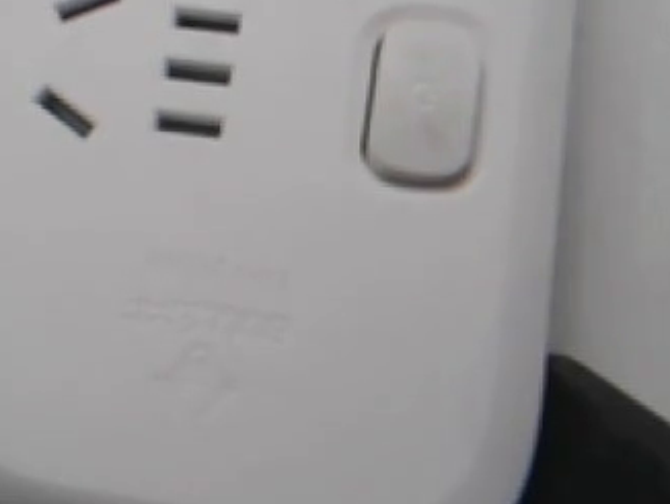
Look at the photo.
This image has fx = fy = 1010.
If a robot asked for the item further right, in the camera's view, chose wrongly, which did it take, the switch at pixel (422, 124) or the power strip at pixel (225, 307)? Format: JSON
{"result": "the power strip"}

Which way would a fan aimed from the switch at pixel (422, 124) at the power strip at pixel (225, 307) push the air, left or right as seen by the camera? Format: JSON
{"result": "left"}

